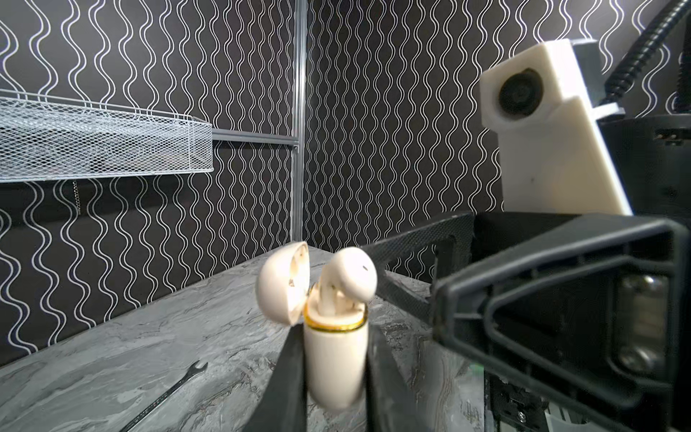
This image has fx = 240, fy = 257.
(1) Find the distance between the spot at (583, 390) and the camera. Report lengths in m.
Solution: 0.076 m.
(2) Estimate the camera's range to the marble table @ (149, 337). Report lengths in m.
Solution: 0.486 m.
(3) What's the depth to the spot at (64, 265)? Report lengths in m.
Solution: 0.485 m.
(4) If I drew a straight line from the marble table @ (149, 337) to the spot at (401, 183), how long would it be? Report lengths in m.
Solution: 0.739 m.
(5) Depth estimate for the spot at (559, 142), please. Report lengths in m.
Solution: 0.110 m.
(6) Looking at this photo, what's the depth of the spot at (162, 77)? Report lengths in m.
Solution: 0.590 m.
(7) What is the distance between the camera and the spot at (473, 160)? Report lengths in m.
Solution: 0.683 m.
